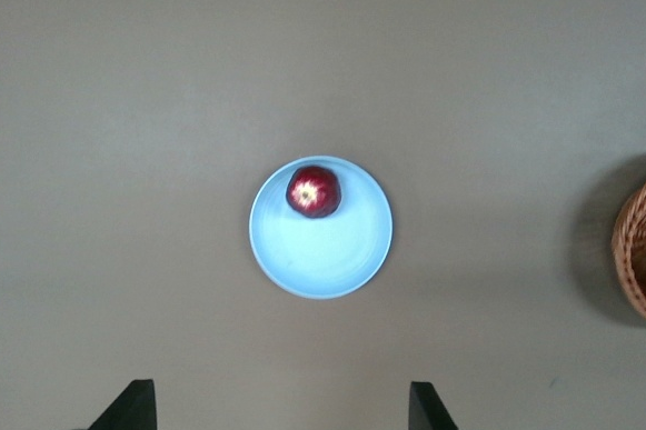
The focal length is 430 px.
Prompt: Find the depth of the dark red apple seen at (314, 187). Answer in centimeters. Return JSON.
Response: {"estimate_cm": 53.3}

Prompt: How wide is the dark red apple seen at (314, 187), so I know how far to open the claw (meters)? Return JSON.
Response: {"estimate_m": 0.067}

